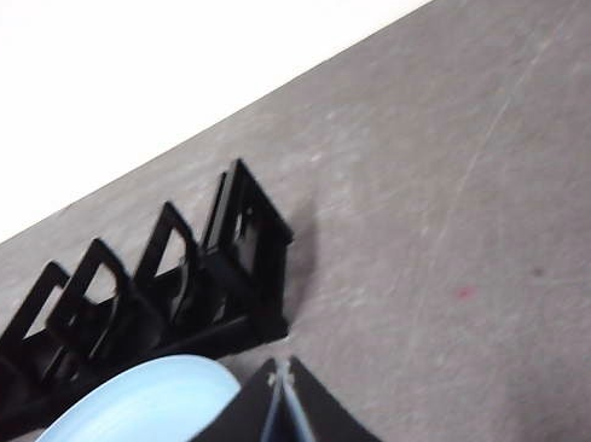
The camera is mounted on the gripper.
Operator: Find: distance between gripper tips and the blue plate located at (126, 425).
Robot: 9.6 inches
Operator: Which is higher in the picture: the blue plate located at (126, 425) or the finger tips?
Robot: the finger tips
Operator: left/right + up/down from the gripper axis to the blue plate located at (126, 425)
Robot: left: 3.9 inches and down: 5.7 inches
